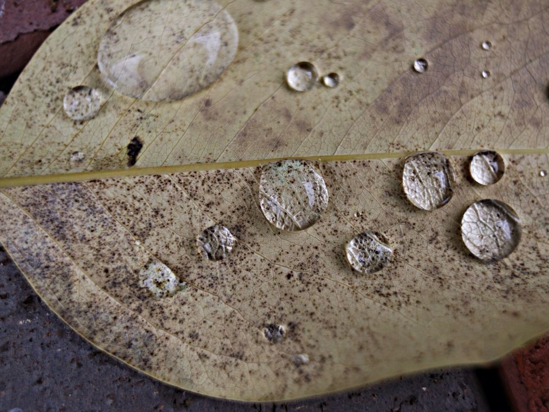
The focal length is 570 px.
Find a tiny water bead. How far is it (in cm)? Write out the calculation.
Pixel: (168, 46)
Endpoints: (99, 67), (235, 27)
Apparent size = sqrt((235 - 99)**2 + (67 - 27)**2) = 142 px
Physical size ~ 1.2 cm
Depth = focal length * physical size / apparent size = 570 * 1.2 / 142 = 4.8 cm
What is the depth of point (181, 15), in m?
0.05
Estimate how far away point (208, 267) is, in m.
0.05
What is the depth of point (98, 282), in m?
0.05
